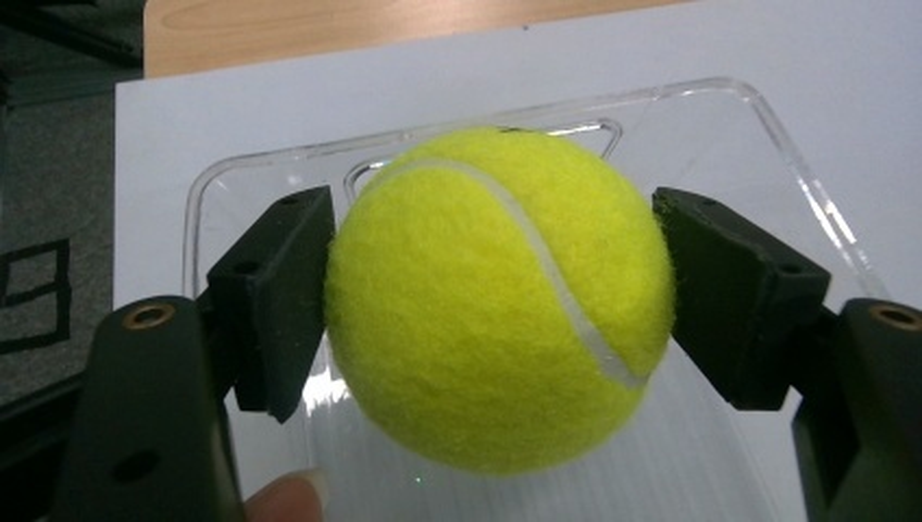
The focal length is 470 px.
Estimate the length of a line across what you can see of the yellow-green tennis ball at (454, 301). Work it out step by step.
True size: about 6.8 cm
Edge pixels: (327, 301), (670, 301)
Size in the image = 670 - 327 = 343 px
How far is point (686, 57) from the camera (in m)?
0.241
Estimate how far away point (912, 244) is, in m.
0.202
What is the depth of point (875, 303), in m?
0.075
